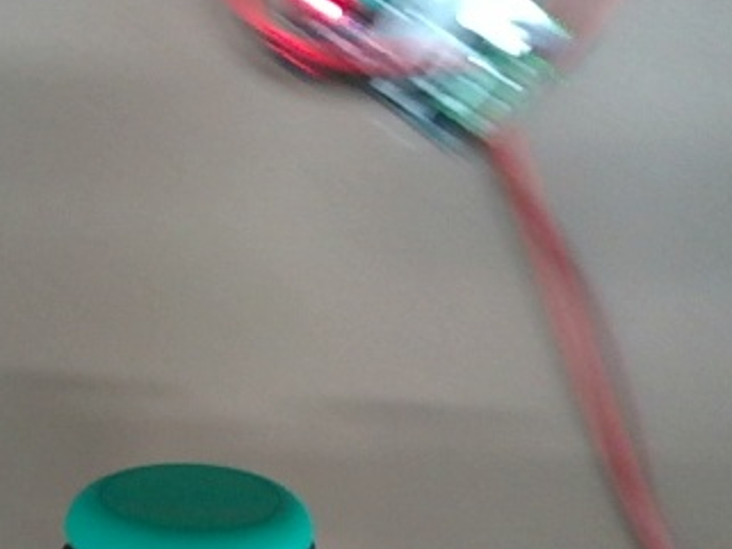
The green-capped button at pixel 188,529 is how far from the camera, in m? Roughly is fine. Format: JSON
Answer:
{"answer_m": 0.12}
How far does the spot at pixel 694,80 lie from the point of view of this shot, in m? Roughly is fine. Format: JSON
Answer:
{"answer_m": 0.21}
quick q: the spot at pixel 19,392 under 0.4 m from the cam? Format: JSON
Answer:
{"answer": true}
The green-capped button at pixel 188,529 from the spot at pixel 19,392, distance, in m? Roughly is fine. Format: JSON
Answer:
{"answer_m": 0.10}
